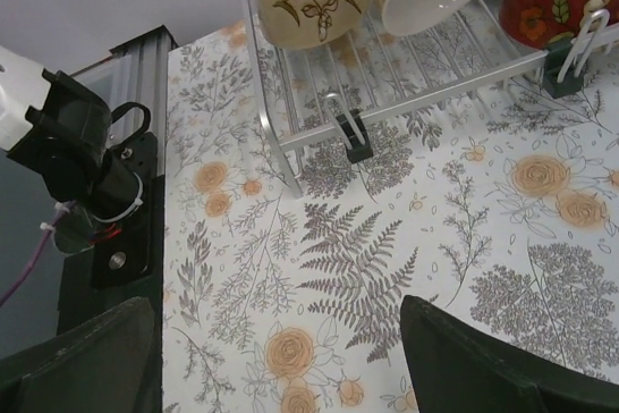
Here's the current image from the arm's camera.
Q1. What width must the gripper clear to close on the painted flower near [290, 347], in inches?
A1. around 1.5 in

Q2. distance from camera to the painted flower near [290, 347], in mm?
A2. around 346 mm

